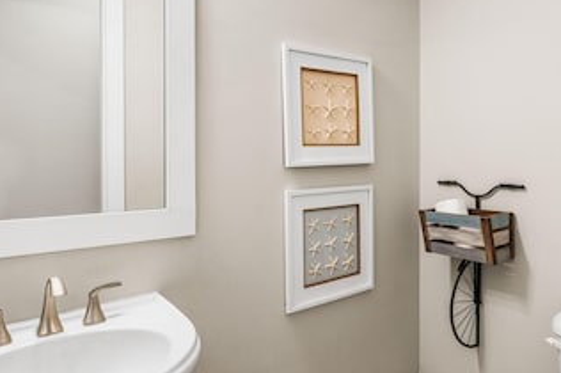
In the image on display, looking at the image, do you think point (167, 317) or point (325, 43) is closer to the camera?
point (167, 317)

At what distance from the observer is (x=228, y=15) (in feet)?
4.56

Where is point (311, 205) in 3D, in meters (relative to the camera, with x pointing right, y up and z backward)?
(0.12, -0.06, -1.61)

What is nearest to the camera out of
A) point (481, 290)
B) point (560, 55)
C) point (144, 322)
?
point (144, 322)

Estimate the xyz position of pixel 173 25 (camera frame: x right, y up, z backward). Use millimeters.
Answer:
(-303, 468, -1286)

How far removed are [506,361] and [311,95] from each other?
49.6 inches

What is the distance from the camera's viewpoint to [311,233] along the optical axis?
5.34 feet

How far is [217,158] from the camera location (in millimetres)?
1411

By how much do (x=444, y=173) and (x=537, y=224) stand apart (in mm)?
427

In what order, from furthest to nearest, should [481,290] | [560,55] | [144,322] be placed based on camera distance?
[481,290]
[560,55]
[144,322]

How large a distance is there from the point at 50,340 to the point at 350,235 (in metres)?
1.04

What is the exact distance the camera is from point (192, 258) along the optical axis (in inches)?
54.4

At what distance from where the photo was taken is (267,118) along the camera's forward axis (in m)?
1.49

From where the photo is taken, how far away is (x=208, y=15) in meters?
1.36

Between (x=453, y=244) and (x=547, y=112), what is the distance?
0.58 meters

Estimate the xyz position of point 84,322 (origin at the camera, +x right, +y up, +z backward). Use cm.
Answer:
(-46, -32, -115)

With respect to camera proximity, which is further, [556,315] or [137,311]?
[556,315]

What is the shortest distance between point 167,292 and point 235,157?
17.6 inches

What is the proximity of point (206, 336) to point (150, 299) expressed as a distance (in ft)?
0.81

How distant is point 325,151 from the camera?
1.62 metres

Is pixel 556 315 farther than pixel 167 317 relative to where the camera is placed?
Yes

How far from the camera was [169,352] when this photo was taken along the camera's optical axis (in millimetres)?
1051

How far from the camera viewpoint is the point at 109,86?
1256 millimetres
